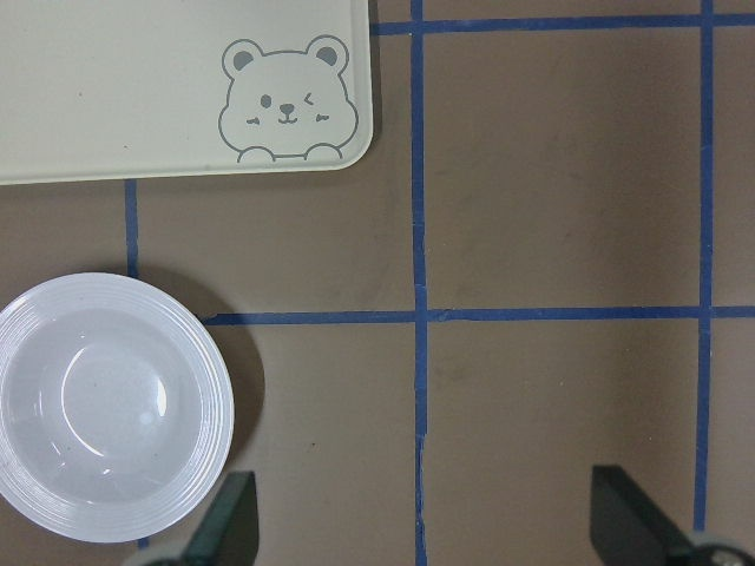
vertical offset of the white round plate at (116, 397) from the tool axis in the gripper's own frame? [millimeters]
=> Go 75 mm down.
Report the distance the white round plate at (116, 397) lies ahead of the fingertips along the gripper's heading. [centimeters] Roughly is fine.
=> 30 cm or so.
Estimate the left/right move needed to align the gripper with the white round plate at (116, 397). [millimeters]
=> From here, 239 mm to the left.
